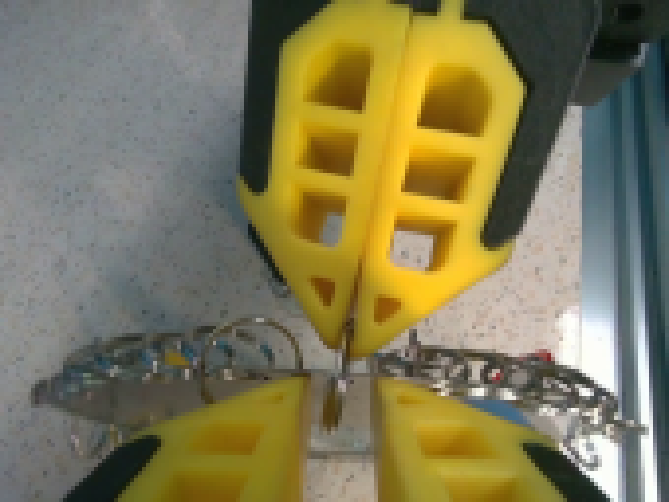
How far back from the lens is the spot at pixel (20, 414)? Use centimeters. 21.5 centimetres.
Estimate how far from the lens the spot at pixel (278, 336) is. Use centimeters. 22.3 centimetres.
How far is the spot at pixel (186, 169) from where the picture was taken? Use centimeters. 29.4 centimetres.
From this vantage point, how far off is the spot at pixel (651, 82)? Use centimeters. 29.3 centimetres.
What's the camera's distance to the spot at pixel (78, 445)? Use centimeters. 20.4 centimetres.
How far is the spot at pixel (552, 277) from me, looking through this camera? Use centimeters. 22.6 centimetres.
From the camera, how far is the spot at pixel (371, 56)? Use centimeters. 6.6 centimetres.
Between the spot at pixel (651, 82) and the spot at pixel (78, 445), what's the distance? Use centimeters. 43.2 centimetres.
